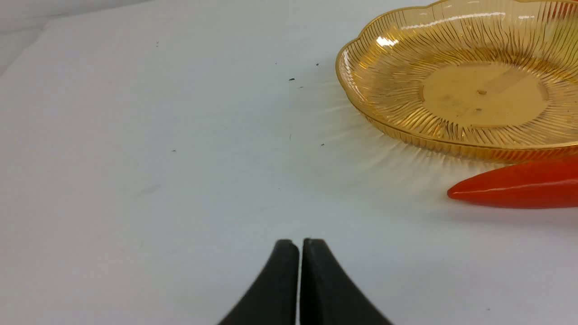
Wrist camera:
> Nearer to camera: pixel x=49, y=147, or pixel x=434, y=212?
Pixel x=434, y=212
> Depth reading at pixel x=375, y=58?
~40.5 cm
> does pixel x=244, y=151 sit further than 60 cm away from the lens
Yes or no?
No
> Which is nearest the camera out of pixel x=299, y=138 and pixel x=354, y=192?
Pixel x=354, y=192
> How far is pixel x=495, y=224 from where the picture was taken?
~26.9 cm
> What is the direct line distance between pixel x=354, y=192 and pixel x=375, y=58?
~16.5 cm
